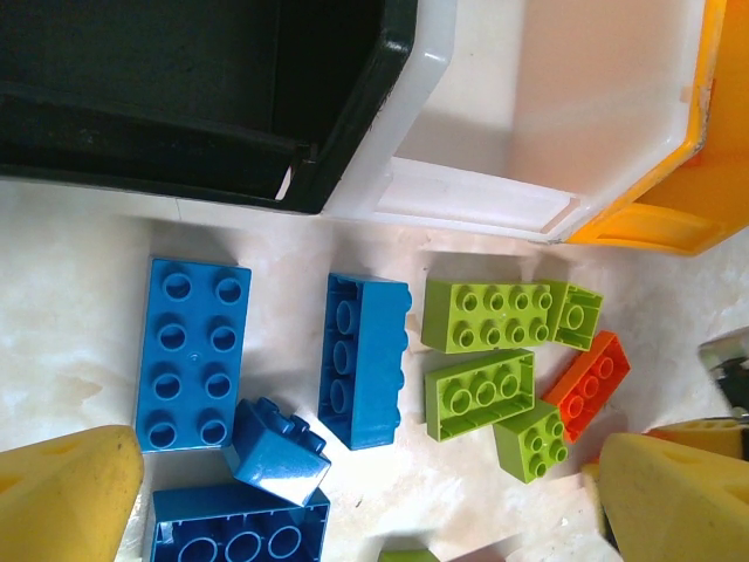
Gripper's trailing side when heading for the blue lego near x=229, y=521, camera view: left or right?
Right.
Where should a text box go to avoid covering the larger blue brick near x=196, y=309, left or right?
Right.
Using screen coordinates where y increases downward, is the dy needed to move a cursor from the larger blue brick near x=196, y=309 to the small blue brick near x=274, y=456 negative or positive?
Positive.
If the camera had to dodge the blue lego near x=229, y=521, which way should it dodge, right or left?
Right.
